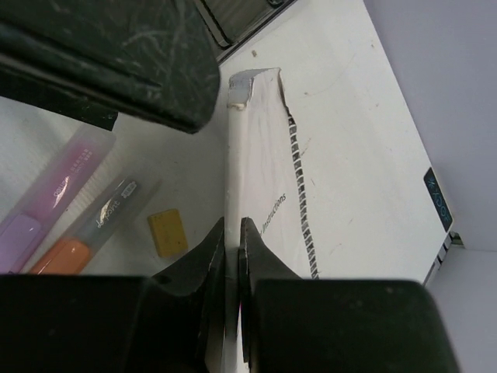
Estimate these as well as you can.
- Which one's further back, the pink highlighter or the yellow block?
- the yellow block
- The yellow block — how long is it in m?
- 0.033 m
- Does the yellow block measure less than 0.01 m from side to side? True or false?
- false
